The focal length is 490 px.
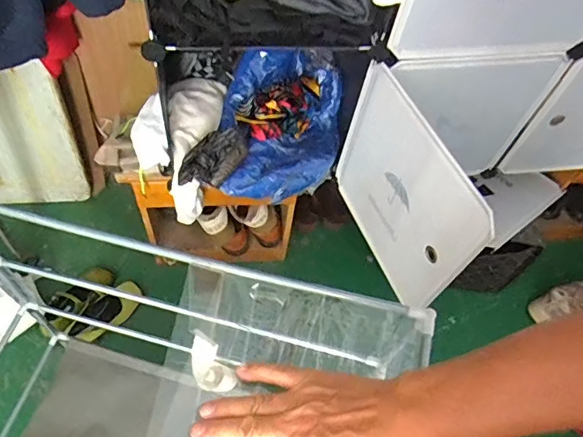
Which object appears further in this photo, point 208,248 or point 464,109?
point 208,248

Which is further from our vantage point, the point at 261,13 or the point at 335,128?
the point at 335,128

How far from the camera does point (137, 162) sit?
105.2 cm

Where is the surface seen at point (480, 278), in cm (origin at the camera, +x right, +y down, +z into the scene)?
(57.3, 18.1, 150.7)

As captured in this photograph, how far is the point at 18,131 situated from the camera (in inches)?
54.95

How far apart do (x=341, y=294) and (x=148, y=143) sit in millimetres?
662

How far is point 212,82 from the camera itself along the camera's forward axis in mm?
1073

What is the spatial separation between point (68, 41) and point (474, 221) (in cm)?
104.6

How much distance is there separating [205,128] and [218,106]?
0.228ft

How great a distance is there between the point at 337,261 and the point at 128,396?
2.785 ft

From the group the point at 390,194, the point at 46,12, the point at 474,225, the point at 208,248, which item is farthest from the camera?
the point at 208,248

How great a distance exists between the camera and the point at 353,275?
1.617 meters

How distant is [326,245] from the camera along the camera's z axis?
162.6cm

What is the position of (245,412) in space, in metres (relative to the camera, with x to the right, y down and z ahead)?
(-0.041, 0.172, 0.431)

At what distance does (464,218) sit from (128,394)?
698 millimetres

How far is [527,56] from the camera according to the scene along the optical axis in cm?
84.4

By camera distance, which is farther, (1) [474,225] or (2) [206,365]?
(2) [206,365]

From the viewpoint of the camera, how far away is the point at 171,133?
99.9 cm

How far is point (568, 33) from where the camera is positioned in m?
0.819

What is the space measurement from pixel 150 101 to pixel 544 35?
753mm

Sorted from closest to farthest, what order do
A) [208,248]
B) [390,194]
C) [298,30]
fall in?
[298,30] → [390,194] → [208,248]

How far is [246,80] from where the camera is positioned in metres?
1.067

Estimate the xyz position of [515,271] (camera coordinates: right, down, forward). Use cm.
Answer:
(64.1, 15.1, 142.2)
